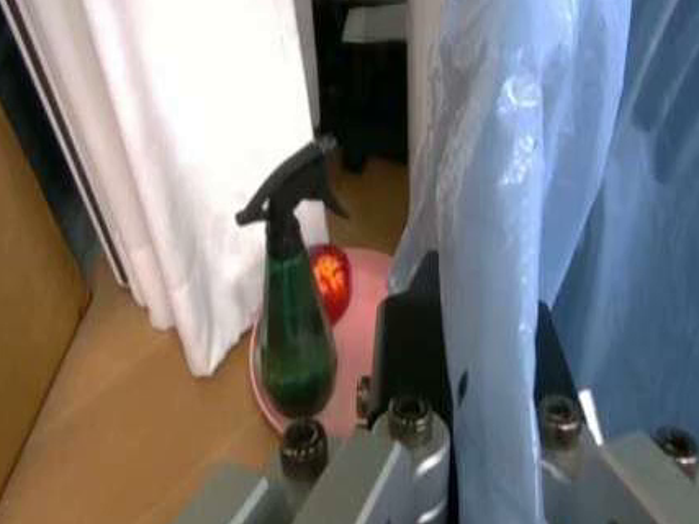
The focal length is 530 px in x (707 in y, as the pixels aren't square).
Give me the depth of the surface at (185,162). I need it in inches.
Around 19.8 inches
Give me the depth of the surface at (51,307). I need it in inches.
Around 24.0 inches
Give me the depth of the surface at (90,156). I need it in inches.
Around 20.7 inches
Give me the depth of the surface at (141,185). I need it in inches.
Around 18.8 inches
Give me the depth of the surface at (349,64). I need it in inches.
Around 32.7 inches
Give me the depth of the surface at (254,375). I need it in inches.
Around 22.5 inches
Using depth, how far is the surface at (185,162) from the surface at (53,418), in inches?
Around 10.6 inches
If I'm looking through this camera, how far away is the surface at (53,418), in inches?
Around 23.5 inches
